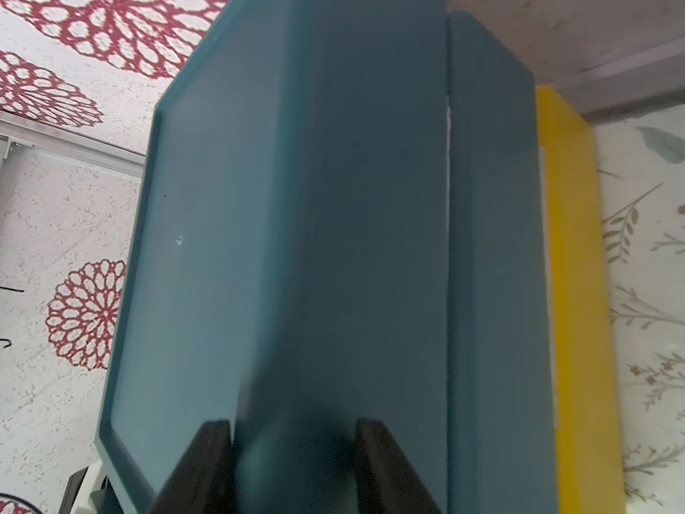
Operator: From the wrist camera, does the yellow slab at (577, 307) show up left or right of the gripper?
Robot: right
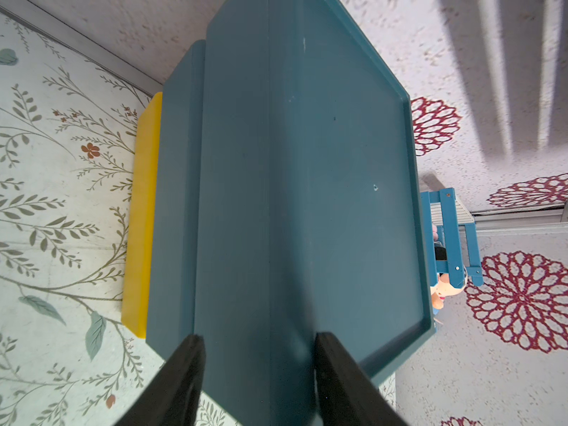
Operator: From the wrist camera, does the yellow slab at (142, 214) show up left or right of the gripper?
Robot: left
